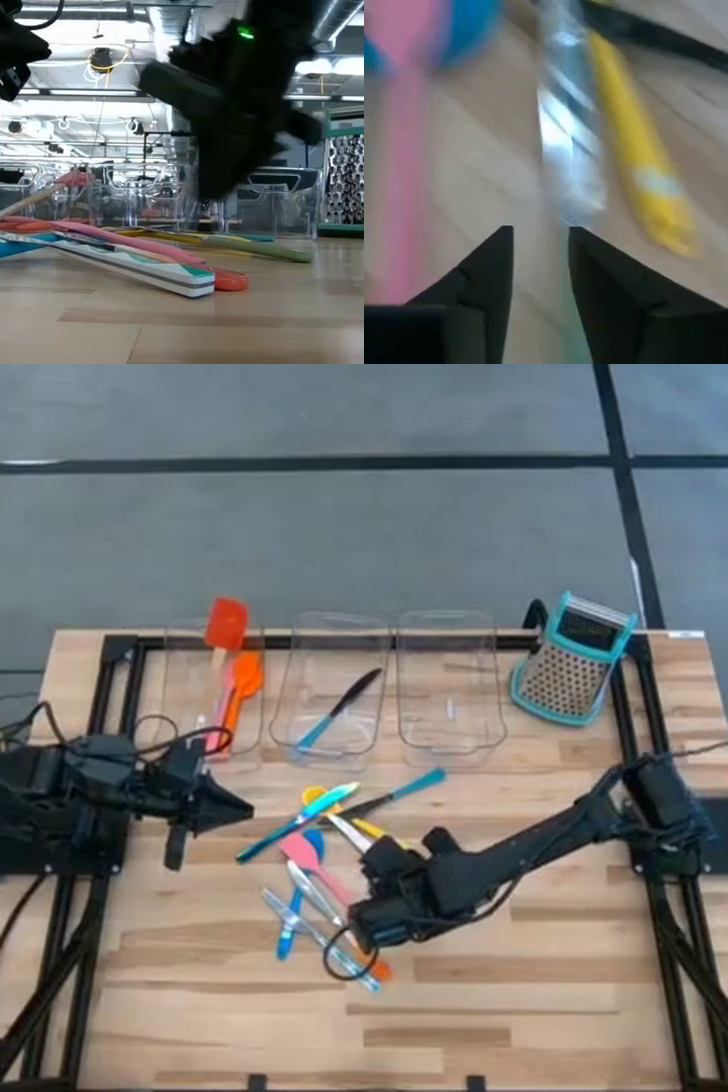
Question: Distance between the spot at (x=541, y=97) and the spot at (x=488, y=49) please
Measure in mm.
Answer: 39 millimeters

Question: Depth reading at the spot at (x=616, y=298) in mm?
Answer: 70 millimeters

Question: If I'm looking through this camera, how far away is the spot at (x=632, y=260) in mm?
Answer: 81 millimeters

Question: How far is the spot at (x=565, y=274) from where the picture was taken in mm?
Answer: 157 millimeters

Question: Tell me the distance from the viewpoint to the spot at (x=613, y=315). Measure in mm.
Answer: 72 millimeters

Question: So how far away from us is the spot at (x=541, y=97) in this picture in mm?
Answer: 172 millimeters

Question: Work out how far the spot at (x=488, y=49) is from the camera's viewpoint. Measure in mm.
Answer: 174 millimeters

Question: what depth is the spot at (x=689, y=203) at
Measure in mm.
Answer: 172 millimeters

